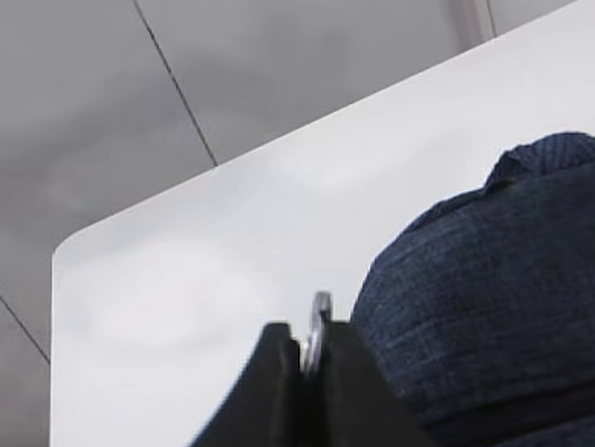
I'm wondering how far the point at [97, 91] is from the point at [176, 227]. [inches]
19.1 in
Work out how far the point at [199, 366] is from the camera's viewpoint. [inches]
19.7 in
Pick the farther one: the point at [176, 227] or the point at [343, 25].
The point at [343, 25]
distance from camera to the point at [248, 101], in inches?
44.8 in
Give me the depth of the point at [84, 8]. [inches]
39.8 in
